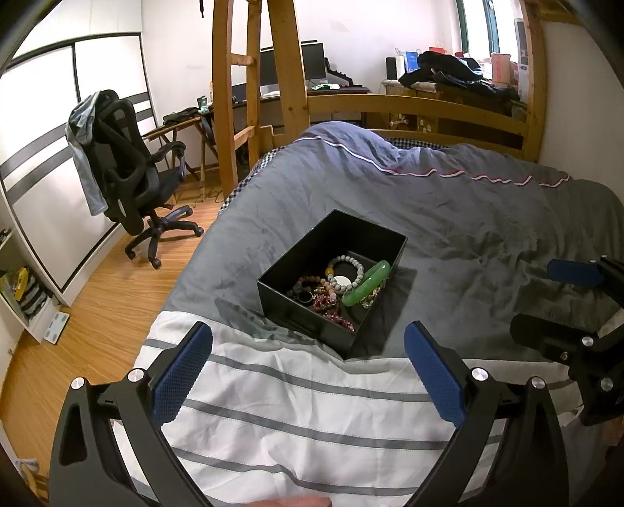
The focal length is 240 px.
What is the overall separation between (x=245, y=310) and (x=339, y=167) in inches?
14.80

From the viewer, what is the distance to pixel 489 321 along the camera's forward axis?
0.25 metres

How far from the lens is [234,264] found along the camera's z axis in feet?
1.03

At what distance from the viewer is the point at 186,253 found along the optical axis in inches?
52.64

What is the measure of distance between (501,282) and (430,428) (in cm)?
25.7

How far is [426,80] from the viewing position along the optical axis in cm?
76.0

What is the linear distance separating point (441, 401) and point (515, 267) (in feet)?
1.28

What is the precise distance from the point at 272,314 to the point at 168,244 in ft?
4.87

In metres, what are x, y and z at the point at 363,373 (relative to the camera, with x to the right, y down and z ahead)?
(0.056, 0.120, 0.230)

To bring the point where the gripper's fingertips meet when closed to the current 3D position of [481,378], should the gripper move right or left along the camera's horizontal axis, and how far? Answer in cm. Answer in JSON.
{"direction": "right", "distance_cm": 6.0}

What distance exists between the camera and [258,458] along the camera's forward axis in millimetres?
158

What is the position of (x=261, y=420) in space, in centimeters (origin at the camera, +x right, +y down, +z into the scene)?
(-4.7, 15.2, 18.8)

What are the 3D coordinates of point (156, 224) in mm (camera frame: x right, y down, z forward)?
(-1012, -230, 1344)

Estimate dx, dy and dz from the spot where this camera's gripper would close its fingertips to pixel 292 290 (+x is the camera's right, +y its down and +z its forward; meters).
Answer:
(-0.023, 0.005, 0.184)

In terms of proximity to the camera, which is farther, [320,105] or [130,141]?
[130,141]

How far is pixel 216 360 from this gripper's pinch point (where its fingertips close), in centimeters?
13.8

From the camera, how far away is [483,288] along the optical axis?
0.29 meters

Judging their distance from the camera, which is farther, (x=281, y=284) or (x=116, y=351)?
(x=116, y=351)

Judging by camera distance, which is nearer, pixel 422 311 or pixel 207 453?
pixel 207 453

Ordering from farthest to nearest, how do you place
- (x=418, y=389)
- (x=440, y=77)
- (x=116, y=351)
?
(x=116, y=351) → (x=440, y=77) → (x=418, y=389)

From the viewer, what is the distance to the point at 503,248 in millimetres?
336

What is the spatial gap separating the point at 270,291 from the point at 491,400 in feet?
0.71

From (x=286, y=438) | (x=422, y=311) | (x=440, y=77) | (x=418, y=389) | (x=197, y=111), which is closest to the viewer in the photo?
(x=286, y=438)

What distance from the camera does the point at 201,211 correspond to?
171.2 cm

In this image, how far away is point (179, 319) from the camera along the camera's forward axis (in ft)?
0.77

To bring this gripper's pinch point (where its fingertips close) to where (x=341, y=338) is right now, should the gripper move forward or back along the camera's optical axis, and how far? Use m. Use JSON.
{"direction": "forward", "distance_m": 0.092}

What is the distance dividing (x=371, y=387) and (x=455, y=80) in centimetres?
110.5
